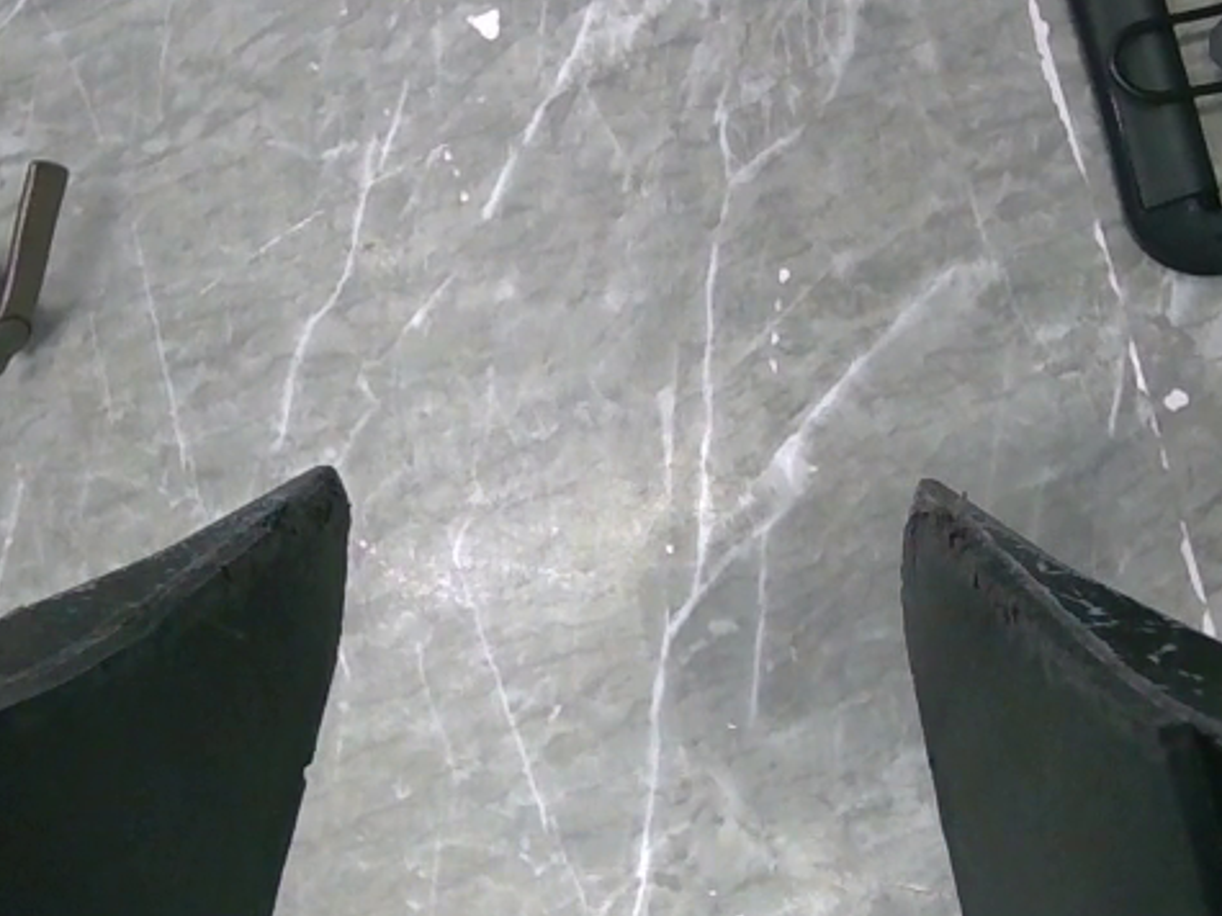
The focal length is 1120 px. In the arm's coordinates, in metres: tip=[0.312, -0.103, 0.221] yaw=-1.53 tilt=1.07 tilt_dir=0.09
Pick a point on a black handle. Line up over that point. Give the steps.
Black handle: pixel (1215, 240)
Spot straight below the gripper: (712, 540)
Offset right in the image ≈ 0.151 m
Offset up in the image ≈ 0.087 m
Image right, in the arm's axes = (cos(yaw), sin(yaw)) = (cos(-1.53), sin(-1.53)) = (0.041, -0.999)
Image up, in the arm's axes = (-sin(yaw), cos(yaw)) = (0.999, 0.041)
Move = offset right × image right + offset up × image up = 0.151 × (0.041, -0.999) + 0.087 × (0.999, 0.041) = (0.093, -0.147) m
Target = tip + move = (0.312, -0.103) + (0.093, -0.147) = (0.405, -0.250) m
Distance to move = √(0.093² + (-0.147)²) = 0.174 m
Already lined up (within 0.02 m)? 0.174 ≥ 0.02, so no
